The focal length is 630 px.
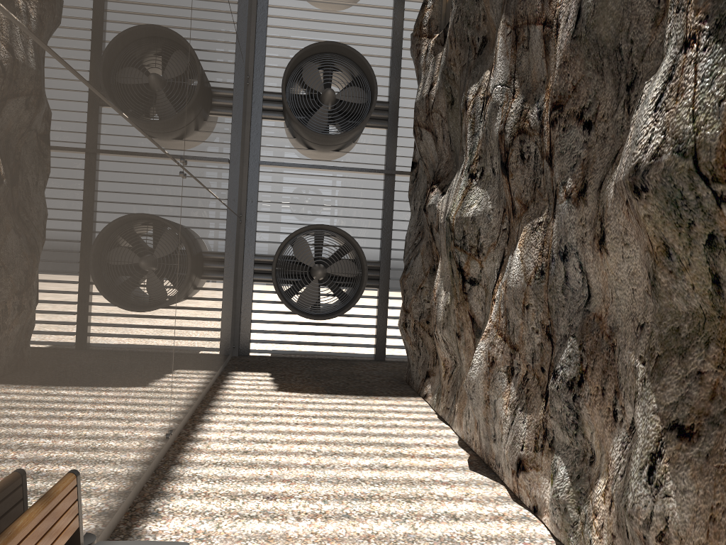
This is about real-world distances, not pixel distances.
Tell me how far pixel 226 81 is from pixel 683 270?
675 centimetres

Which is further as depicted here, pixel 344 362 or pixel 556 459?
pixel 344 362

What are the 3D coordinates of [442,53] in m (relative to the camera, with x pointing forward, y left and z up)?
(8.59, -1.08, 2.99)

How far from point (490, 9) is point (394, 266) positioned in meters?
6.25

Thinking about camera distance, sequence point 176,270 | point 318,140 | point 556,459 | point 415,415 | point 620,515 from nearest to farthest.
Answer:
1. point 620,515
2. point 556,459
3. point 176,270
4. point 415,415
5. point 318,140

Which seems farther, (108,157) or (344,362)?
(344,362)

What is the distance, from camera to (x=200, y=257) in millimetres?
6856

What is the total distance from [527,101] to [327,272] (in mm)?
6692

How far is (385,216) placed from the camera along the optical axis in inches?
471

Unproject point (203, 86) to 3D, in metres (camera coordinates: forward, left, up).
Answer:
(6.38, 1.62, 1.88)

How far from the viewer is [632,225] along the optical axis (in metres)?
3.41

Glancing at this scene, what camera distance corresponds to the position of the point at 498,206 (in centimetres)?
591

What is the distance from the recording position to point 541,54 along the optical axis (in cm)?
498

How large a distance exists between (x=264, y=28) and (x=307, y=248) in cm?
424

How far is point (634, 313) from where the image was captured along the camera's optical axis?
3.51 metres

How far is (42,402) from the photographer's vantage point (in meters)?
2.63

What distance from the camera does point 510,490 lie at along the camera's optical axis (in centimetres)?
510

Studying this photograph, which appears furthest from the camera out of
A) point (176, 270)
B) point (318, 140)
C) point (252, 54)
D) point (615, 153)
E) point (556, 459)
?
point (252, 54)

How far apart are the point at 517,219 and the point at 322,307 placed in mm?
7023

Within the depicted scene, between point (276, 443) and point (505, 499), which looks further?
point (276, 443)

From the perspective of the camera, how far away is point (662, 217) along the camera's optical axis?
9.70 feet

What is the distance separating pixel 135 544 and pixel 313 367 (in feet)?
26.0

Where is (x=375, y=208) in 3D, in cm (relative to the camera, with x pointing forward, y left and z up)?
(1188, -23, 120)
